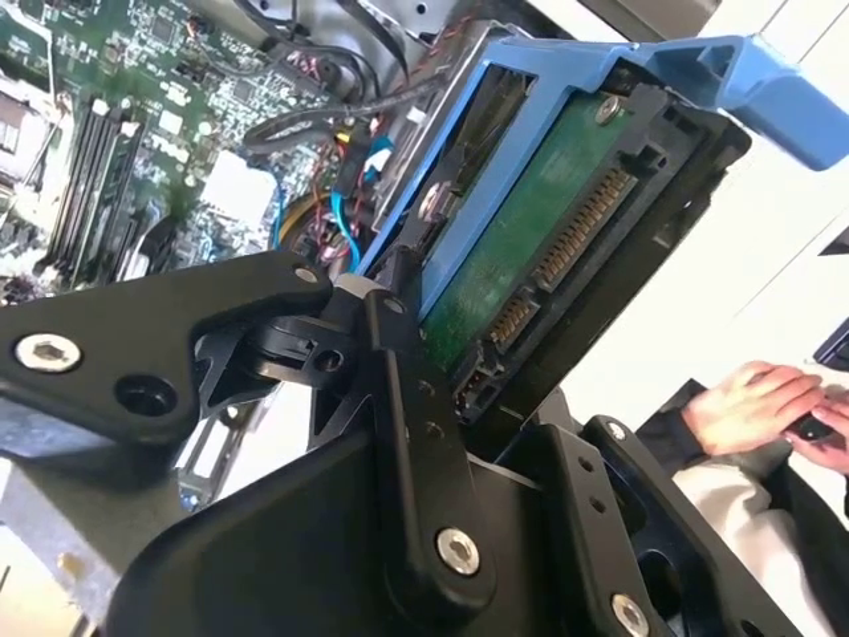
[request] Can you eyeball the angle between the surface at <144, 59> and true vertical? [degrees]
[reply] Around 86 degrees.
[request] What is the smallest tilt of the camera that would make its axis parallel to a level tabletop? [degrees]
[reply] Around 58 degrees.
